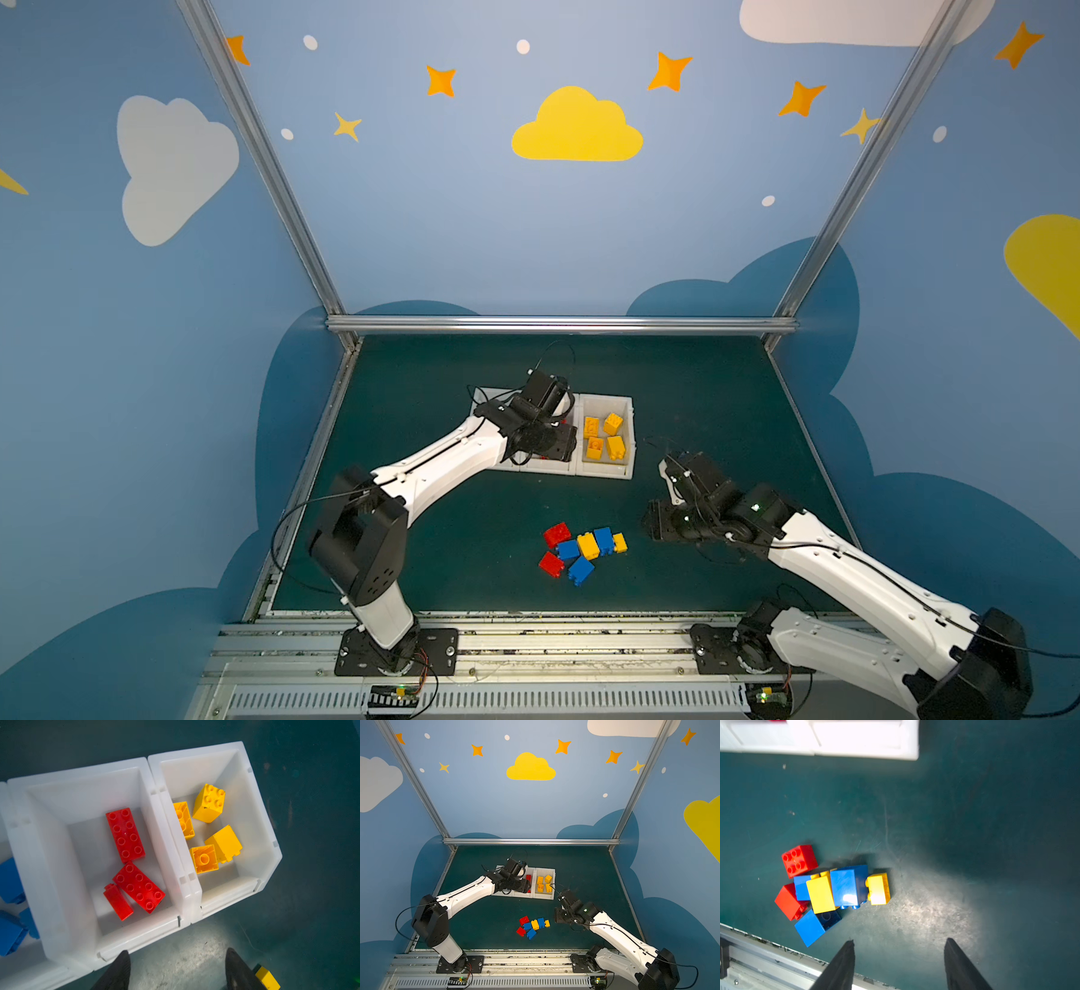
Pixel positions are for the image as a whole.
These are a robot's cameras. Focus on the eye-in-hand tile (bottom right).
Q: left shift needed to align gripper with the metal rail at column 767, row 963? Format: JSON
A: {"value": true}
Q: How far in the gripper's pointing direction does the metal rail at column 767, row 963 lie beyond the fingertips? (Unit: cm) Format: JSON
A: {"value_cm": 11.3}
